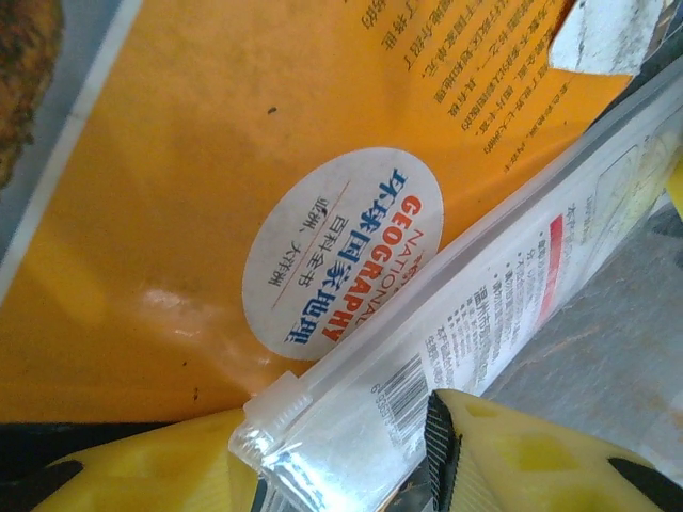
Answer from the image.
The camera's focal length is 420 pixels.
wrist cam: the orange magazine at 203,214 above or below the jaws' center line, how far
[A] down by 50 millimeters
[B] up by 50 millimeters
[B]
Operator question: is the orange magazine at 203,214 on the right of the gripper?
[A] Yes
[B] No
[B]
